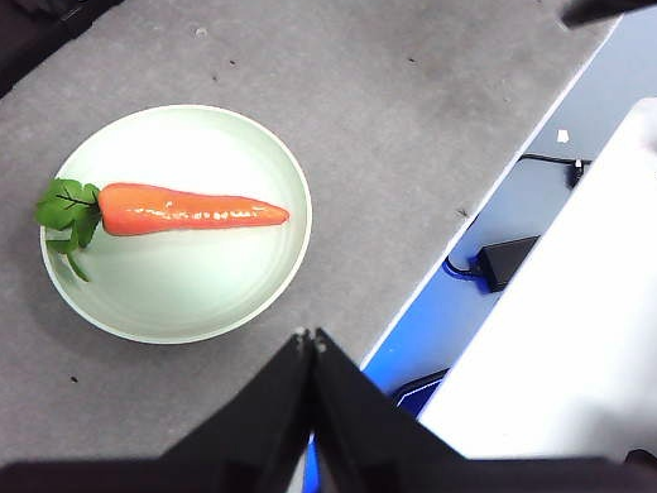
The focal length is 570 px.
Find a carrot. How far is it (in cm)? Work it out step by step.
Location: (137, 209)
Endpoints: (100, 209), (283, 209)
Apparent span = 283 - 100 = 183 px
Real span ≈ 13.5 cm
Distance from the camera = focal length * real span / apparent span = 570 * 13.5 / 183 = 42.0 cm
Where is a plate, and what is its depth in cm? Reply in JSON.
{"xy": [187, 285], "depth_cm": 43.3}
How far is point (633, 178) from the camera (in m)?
0.48
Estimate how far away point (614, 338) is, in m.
0.42
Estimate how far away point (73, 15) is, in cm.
52.0
